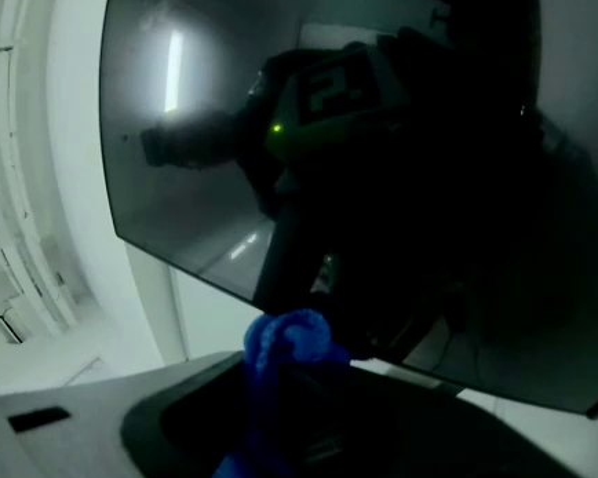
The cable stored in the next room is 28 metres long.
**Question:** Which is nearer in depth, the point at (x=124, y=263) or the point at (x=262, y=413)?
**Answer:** The point at (x=262, y=413)

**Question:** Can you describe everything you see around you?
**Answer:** A large dark, glossy screen fills much of the view, tilted at an angle and reflecting dark machine-like shapes, a bright light and a small green light. In front of it, at the bottom, there is a bright blue, fuzzy looped object near grey and black parts that look like a gripper. The background on the left is a pale wall and ceiling area.

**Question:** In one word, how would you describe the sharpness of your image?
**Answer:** Blurry

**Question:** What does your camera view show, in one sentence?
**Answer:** It shows a bright blue, looped, soft-looking object in front of a large dark reflective screen, with grey and black gripper parts along the bottom edge.

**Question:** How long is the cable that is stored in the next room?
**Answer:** The cable is 28 metres long.

